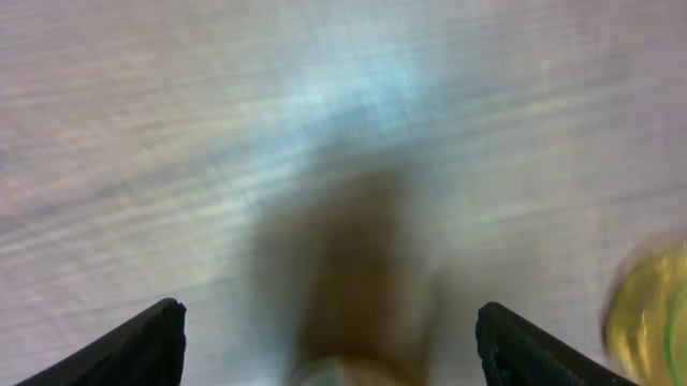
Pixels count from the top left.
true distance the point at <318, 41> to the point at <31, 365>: 19.4 cm
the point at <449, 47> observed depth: 14.1 cm
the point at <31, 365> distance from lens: 15.8 cm
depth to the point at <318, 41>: 14.3 cm
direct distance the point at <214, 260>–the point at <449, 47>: 13.3 cm
